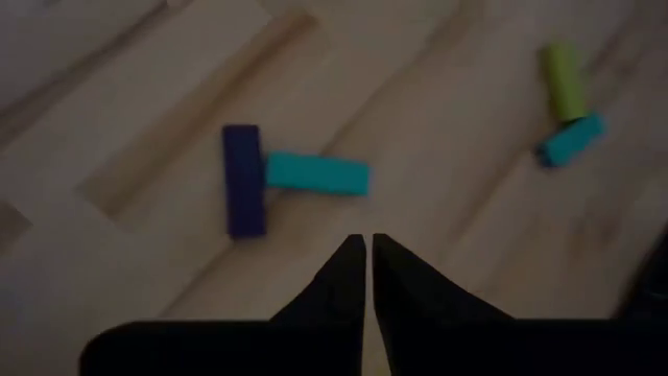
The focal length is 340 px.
Would the purple block at (242, 180) be to the left of the fingers in this picture? Answer: Yes
Looking across the image horizontally, which side of the cyan block at (316, 173) are the gripper fingers on? Answer: Right
